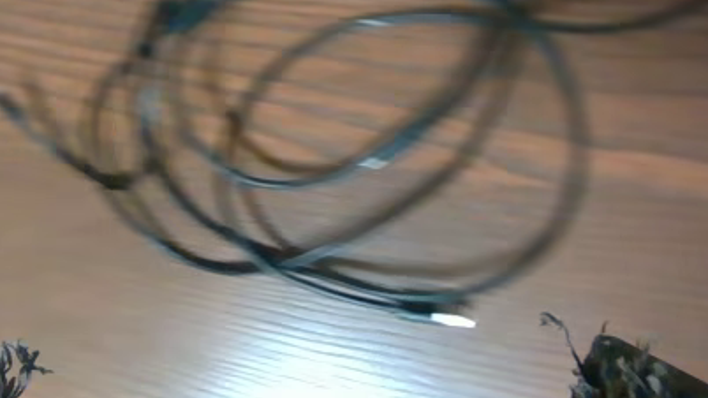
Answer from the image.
Checking: how far is the spot at pixel <148, 279> from my camera right now (m)? A rough figure will do. 0.32 meters, roughly.
In the actual world, the spot at pixel <633, 132> is how far from the spot at pixel <148, 279> (m)? A rough figure will do. Roughly 0.26 meters in a straight line.
How long would a straight line from the spot at pixel <552, 66> to the spot at pixel <155, 363> be (m)? A rough figure will do. Best guess: 0.26 meters.
